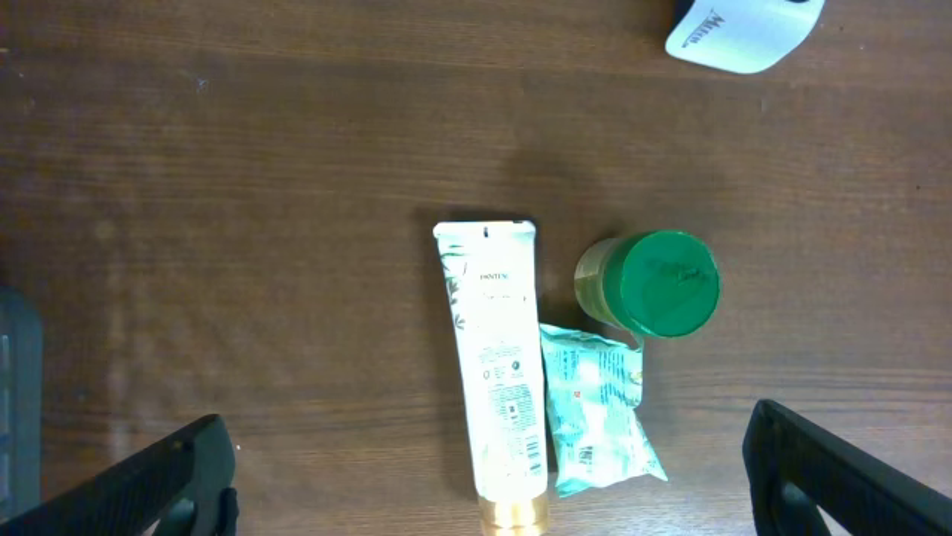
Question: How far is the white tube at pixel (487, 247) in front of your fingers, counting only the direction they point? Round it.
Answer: 10 in

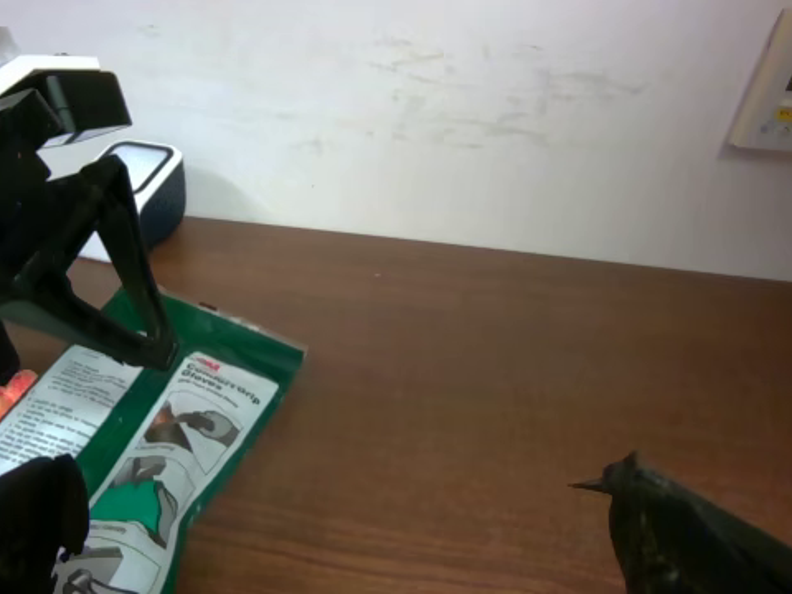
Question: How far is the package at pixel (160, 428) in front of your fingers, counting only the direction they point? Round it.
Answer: 6 in

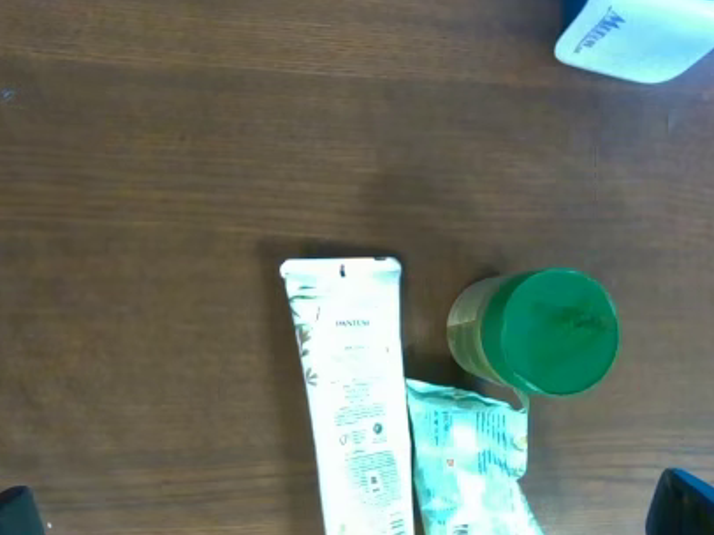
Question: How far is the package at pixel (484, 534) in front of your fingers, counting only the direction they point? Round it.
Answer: 7 in

